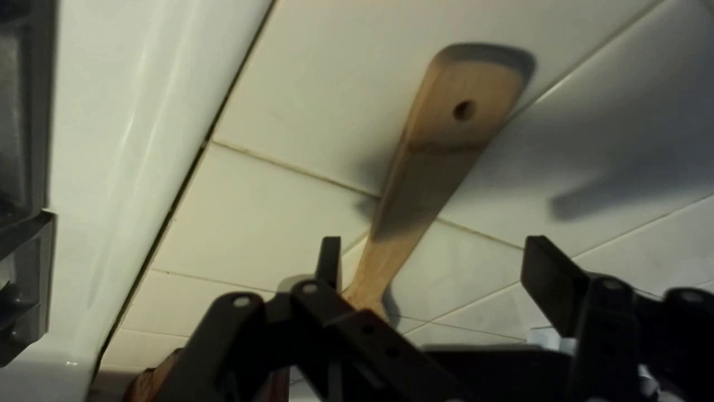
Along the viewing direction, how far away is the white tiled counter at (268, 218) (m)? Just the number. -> 0.189
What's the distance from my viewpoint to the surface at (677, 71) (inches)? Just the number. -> 5.0
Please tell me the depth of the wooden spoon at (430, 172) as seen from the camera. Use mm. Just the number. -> 144
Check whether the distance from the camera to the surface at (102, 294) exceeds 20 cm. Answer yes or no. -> Yes
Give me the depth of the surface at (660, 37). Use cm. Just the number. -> 11.7
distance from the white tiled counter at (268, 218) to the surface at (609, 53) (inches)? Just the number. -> 5.7
